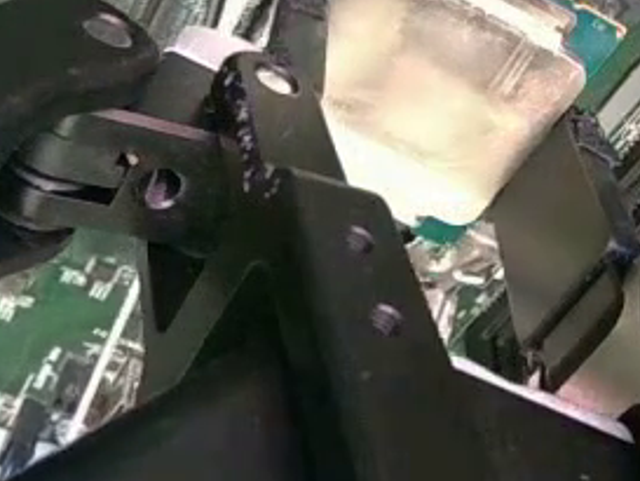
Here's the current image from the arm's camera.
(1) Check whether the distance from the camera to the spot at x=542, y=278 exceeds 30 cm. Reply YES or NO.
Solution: NO
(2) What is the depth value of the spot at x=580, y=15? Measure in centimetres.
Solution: That's 14.0 cm.
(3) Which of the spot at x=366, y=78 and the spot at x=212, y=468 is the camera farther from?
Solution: Looks like the spot at x=366, y=78.
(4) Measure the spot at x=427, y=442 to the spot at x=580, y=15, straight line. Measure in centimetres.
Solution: I get 9.1 cm.
